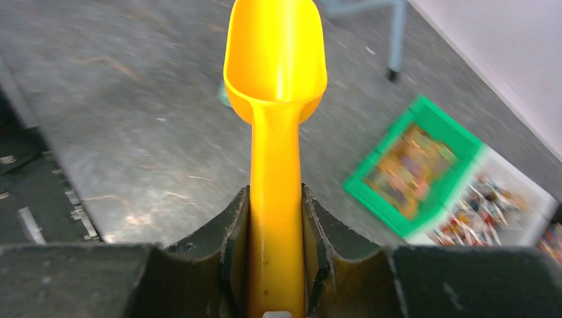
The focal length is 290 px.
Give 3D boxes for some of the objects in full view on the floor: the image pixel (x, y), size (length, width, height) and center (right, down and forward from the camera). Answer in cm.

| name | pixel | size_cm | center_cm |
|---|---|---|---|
| teal plastic object | [423, 112] | [18.0, 12.6, 7.9] | [19.6, 1.5, 44.2] |

